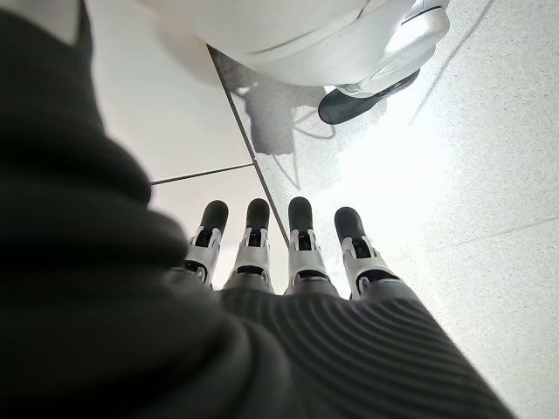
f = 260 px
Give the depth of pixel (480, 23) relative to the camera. Estimated at 442 mm.
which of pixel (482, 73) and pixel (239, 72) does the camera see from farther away I'd go with pixel (239, 72).
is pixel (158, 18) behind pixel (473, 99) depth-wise no
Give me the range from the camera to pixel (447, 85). Around 478 mm.
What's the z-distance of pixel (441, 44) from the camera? Looks like 469 mm.
